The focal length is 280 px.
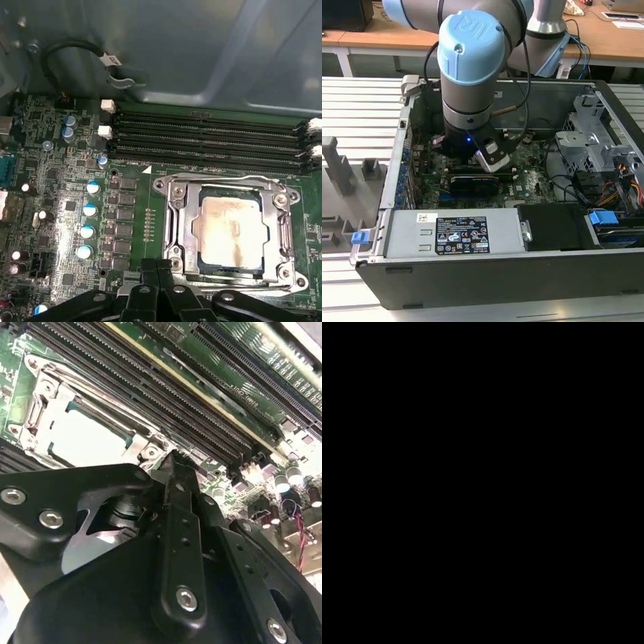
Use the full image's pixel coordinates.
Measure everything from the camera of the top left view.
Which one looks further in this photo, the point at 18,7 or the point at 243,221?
the point at 243,221

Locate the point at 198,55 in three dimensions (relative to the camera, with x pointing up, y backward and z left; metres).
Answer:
(0.062, -0.167, -0.022)

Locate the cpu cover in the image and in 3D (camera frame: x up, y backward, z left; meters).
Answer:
[230, 186], at (-0.017, -0.193, -0.046)

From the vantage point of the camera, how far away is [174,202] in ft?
0.613

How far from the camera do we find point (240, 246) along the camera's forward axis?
178 millimetres

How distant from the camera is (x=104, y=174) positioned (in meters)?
0.191

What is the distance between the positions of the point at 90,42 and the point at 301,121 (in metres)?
0.155

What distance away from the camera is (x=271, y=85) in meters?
0.189

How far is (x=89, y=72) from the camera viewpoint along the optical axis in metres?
0.180

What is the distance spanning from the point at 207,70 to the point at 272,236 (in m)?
0.114

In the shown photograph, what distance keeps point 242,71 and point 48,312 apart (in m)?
0.163

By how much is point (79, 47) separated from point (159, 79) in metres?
0.059

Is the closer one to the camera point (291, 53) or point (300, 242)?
point (291, 53)

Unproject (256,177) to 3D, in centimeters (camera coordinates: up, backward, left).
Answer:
(-1.2, -19.9, -6.6)

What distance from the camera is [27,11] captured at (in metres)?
0.135

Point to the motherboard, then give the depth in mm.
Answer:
(48,224), 176 mm

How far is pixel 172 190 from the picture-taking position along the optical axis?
188 millimetres

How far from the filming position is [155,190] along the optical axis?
19.1 centimetres

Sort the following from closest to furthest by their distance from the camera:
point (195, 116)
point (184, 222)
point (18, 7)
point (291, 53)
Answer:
1. point (18, 7)
2. point (291, 53)
3. point (184, 222)
4. point (195, 116)
